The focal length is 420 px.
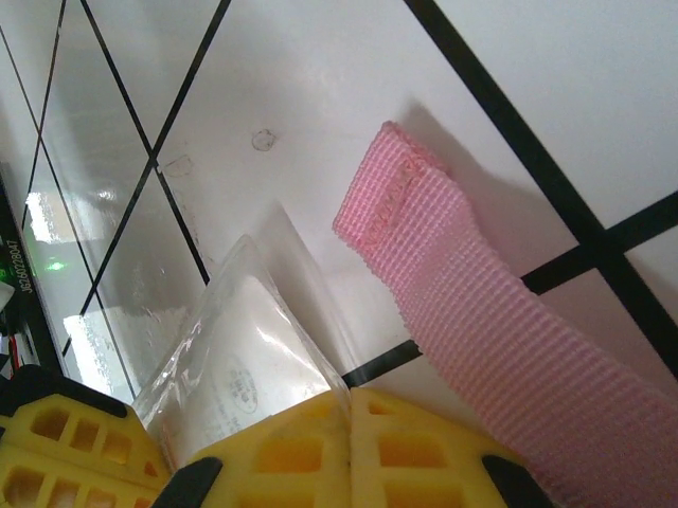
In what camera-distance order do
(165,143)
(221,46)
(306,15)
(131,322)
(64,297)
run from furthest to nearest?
(64,297)
(131,322)
(165,143)
(221,46)
(306,15)

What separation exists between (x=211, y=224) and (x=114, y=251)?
84 mm

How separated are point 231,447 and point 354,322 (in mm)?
39

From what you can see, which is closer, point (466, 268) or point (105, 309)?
point (466, 268)

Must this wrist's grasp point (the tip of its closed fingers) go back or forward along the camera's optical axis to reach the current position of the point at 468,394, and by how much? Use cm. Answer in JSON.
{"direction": "back", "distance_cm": 2.2}

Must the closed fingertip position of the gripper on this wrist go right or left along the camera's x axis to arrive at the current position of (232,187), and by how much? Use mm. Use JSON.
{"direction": "left", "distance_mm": 32}

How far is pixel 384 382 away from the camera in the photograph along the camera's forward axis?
9.2 centimetres

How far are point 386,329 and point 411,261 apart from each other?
0.74 inches

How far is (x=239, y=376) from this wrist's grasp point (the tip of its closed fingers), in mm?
42

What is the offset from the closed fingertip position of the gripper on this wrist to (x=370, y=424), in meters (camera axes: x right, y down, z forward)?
(0.003, -0.005, -0.020)

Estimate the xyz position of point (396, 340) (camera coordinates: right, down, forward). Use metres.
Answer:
(0.012, 0.017, 0.088)

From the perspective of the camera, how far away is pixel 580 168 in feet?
0.199

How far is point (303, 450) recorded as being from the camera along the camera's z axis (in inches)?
2.80

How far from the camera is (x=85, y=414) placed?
0.144m

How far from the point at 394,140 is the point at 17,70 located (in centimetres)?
28.0

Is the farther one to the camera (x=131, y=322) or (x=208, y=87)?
(x=131, y=322)

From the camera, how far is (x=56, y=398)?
14.0cm

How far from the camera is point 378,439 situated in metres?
0.069

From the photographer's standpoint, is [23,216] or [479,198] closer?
[479,198]

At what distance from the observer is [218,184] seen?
0.405 feet

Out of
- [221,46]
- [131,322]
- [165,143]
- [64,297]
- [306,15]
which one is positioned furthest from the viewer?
[64,297]

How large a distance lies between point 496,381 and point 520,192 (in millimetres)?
31

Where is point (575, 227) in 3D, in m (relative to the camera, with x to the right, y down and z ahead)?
(0.035, -0.005, 0.062)

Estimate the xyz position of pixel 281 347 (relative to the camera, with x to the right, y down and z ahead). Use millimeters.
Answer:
(-15, 23, 109)

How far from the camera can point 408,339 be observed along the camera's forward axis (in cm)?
8.6

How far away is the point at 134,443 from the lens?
0.496ft
